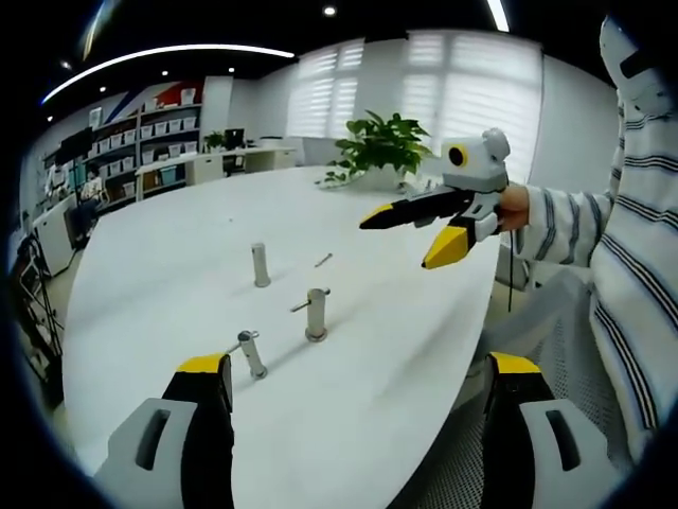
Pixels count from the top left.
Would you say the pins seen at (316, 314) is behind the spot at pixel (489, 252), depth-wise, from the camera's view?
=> no
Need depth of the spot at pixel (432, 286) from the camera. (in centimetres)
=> 37.3 centimetres
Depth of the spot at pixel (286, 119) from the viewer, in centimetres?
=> 358.9 centimetres
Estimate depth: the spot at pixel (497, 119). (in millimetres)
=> 1617 millimetres
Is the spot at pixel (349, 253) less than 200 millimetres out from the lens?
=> no
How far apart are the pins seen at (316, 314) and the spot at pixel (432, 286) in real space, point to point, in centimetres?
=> 22.7 centimetres
